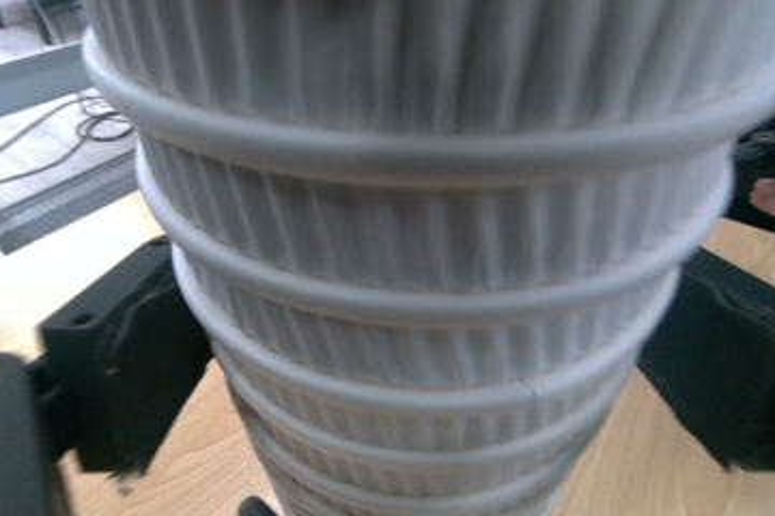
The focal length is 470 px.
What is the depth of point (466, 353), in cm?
4.4
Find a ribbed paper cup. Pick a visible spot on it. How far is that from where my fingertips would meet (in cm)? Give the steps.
Where the fingertips would meet: pixel (429, 266), depth ≈ 11.2 cm
Ribbed paper cup: pixel (429, 67), depth ≈ 3.1 cm
Ahead = object depth - fingertip depth = 3.1 - 11.2 = -8.1 cm
Right of the fingertips ≈ -0.7 cm
Down from the fingertips ≈ -1.5 cm
Total distance = √(ahead² + right² + down²) = √((-8.1)² + (-0.7)² + (-1.5)²) = 8.3 cm
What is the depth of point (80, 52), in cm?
148.2
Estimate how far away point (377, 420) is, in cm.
5.1
